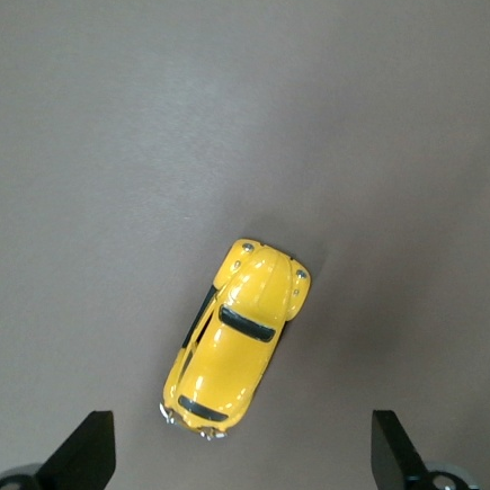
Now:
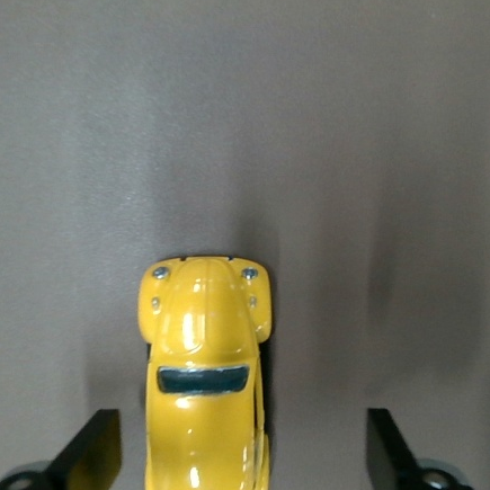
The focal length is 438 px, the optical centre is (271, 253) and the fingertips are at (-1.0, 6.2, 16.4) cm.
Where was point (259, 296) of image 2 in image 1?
[301, 291]
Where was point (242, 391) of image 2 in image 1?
[266, 343]
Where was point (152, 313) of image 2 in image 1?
[231, 270]
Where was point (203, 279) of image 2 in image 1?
[272, 264]
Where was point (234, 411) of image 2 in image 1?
[255, 354]
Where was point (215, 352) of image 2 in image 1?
[260, 312]
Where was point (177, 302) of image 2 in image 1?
[251, 270]
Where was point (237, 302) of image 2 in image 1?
[286, 288]
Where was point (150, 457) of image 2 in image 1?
[186, 356]
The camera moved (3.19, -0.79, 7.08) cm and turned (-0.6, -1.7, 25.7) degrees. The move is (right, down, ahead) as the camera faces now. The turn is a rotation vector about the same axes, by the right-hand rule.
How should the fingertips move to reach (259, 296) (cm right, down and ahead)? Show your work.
Same point in image 1: (301, 291)
Lens distortion: small
Corrected for the turn = (301, 291) rotated by (0.6, 1.7, -25.7) degrees = (326, 267)
Shift in x = 326 - 259 = 67 px
Pixels from centre = 326 - 271 = 55 px
Depth = (focal length · move right - pixels from centre · move ahead) / shift = (438 · 3.19 - 55 · 7.08) / 67 = (1397.22 - 389.4) / 67 = 1007.82 / 67 = 15.0 cm
Right of the camera = (x - centre x) · depth / focal length = (259 - 271) · 15.0 / 438 = -0.4 cm
Down from the camera = (y - centre y) · depth / focal length = (296 - 253) · 15.0 / 438 = 1.5 cm
Offset = (right, down, depth) - fingertips = (-0.4, 1.5, 15.0) - (-1.0, 6.2, 16.4) = (0.6, -4.7, -1.4) cm
Would the fingertips close on that exact spot? no
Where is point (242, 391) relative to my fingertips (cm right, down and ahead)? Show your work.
Same point in image 1: (266, 343)
Lens distortion: small
Corrected for the turn = (266, 343) rotated by (0.6, 1.7, -25.7) degrees = (317, 329)
Shift in x = 317 - 242 = 75 px
Pixels from centre = 317 - 271 = 46 px
Depth = (focal length · move right - pixels from centre · move ahead) / shift = (438 · 3.19 - 46 · 7.08) / 75 = (1397.22 - 325.68) / 75 = 1071.54 / 75 = 14.3 cm
Right of the camera = (x - centre x) · depth / focal length = (242 - 271) · 14.3 / 438 = -0.9 cm
Down from the camera = (y - centre y) · depth / focal length = (391 - 253) · 14.3 / 438 = 4.5 cm
Offset = (right, down, depth) - fingertips = (-0.9, 4.5, 14.3) - (-1.0, 6.2, 16.4) = (0.1, -1.7, -2.1) cm
Would the fingertips close on that exact spot? no
